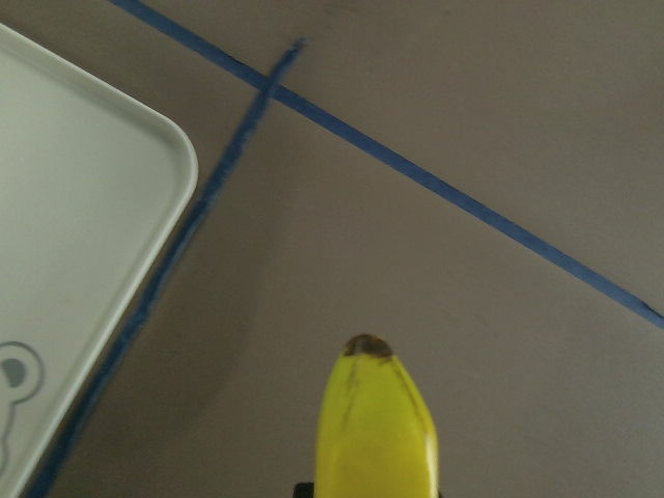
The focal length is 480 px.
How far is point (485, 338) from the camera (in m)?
0.313
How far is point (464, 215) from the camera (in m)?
0.320
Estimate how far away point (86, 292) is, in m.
0.297
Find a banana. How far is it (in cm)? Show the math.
Position in the image: (377, 445)
Endpoints: (320, 416), (430, 416)
Span in pixels = 430 - 320 = 110 px
Physical span ≈ 3.4 cm
Depth = focal length · physical span / span in pixels = 480 · 3.4 / 110 = 14.8 cm
